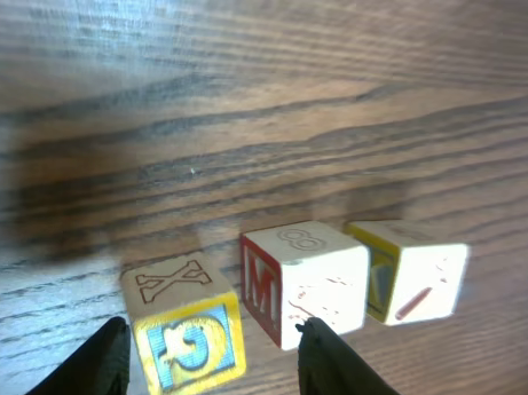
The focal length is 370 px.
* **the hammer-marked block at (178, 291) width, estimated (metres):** 0.029
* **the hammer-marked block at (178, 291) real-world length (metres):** 0.041
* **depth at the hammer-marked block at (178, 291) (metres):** 0.106
